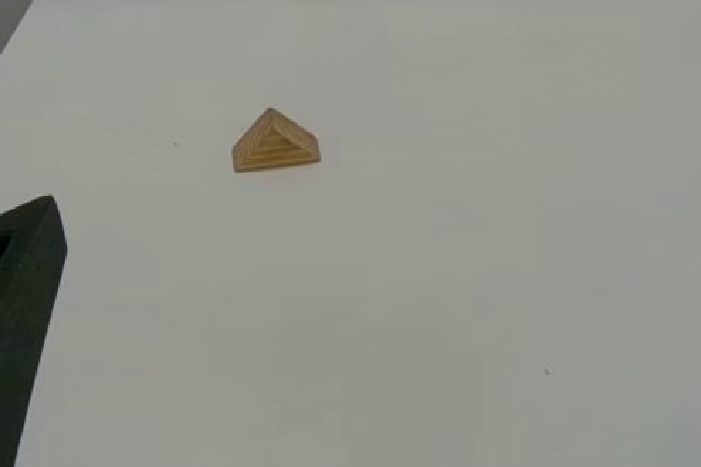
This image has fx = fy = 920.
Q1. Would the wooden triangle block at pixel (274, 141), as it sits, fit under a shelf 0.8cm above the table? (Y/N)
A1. N

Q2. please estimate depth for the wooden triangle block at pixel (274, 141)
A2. about 50.1cm

